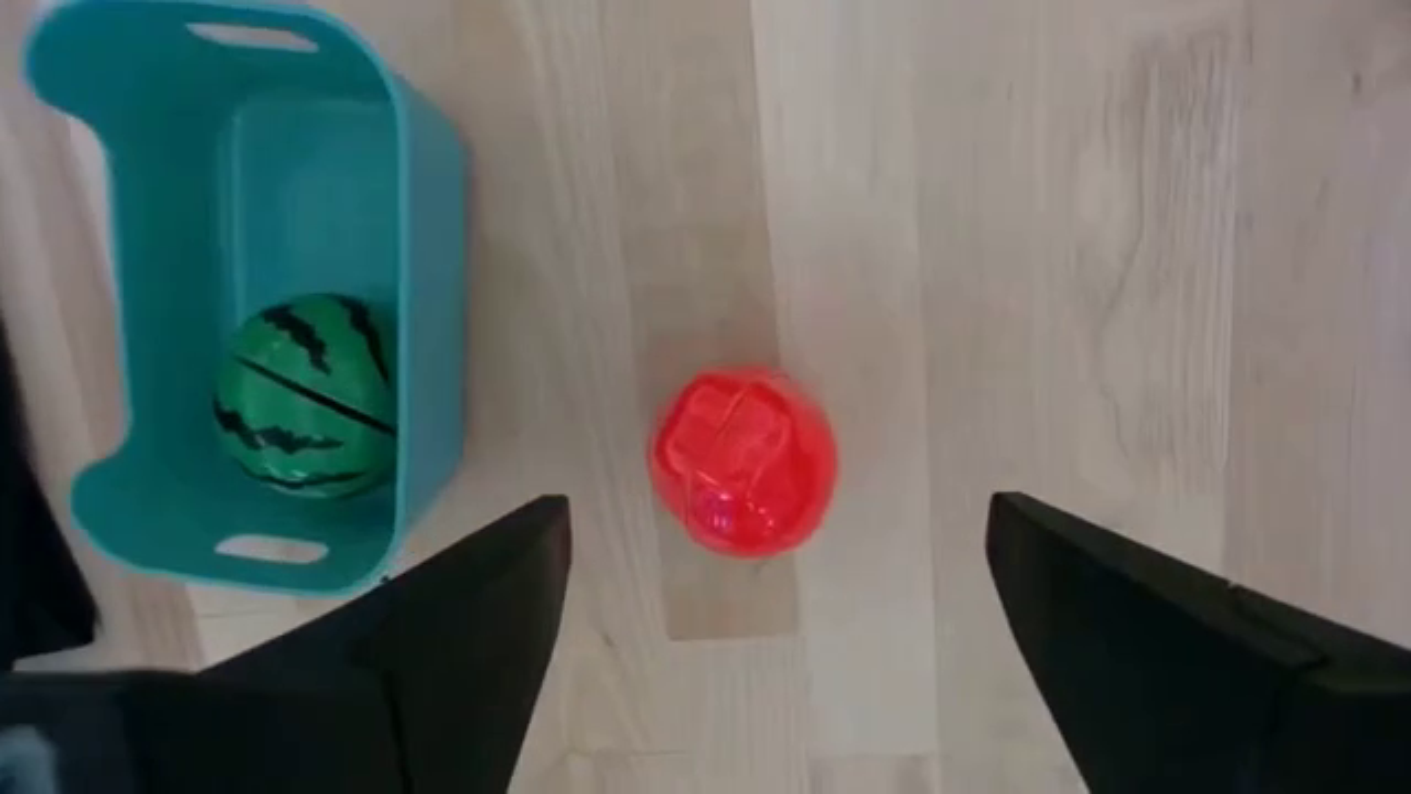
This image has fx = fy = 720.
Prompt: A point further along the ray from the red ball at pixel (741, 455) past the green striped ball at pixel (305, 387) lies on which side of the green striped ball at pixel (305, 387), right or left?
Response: Left

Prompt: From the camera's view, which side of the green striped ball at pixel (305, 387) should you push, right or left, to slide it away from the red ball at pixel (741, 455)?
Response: Right

